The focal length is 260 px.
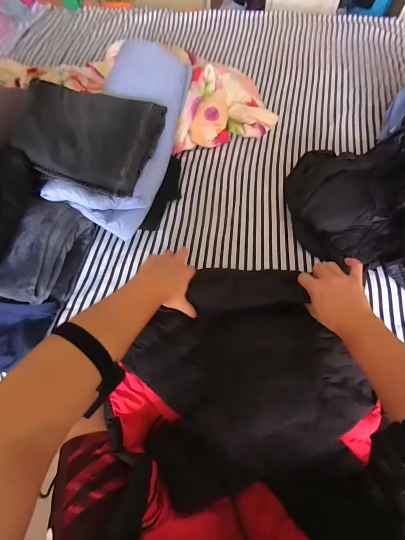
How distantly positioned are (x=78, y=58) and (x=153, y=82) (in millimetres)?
577

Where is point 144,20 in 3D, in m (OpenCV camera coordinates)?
(-0.241, -1.037, 1.081)

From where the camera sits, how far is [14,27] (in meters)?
1.06

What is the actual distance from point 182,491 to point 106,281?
16.80 inches

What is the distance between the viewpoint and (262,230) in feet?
2.15

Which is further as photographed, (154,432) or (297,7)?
(297,7)

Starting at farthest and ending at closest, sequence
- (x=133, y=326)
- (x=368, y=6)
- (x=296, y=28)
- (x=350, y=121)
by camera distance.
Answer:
(x=368, y=6)
(x=296, y=28)
(x=350, y=121)
(x=133, y=326)

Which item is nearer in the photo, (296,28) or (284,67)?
(284,67)

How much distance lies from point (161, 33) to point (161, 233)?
934 millimetres

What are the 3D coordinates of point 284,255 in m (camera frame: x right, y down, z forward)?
(0.194, -0.034, 0.614)

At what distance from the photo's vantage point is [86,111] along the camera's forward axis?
59.4 centimetres

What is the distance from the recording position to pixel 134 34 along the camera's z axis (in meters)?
1.05

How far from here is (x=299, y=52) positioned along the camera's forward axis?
97.7 centimetres

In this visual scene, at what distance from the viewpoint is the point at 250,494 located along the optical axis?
44.7cm

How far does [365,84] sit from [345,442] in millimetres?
1054

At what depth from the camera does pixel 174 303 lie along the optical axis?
44.4 centimetres

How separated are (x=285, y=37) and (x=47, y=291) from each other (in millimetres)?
1273

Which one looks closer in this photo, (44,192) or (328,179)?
(44,192)

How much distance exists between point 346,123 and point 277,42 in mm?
516

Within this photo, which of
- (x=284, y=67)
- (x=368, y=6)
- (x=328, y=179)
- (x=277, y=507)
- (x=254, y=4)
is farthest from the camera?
(x=254, y=4)

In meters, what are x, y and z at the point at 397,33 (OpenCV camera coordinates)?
(0.728, -0.883, 0.971)

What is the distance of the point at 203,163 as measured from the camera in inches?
30.48

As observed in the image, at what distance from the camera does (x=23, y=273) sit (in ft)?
1.62
